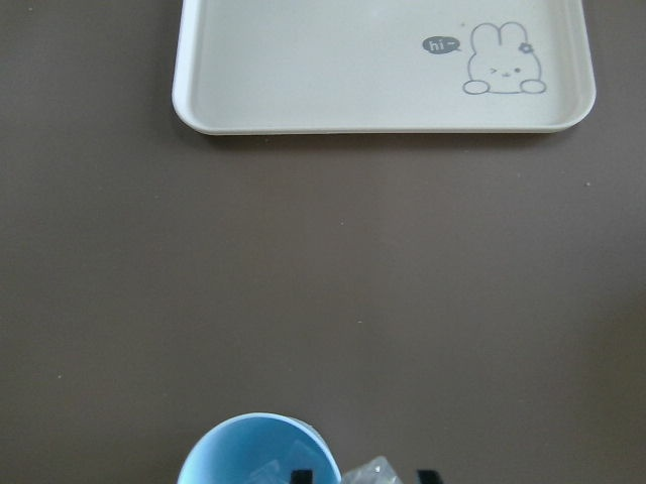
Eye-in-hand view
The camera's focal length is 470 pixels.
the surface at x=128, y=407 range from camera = 29.7cm
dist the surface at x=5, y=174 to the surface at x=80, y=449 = 20.8cm
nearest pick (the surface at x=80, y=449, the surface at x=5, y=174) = the surface at x=80, y=449
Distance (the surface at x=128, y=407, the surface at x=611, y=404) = 29.6cm
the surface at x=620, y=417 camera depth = 27.5cm
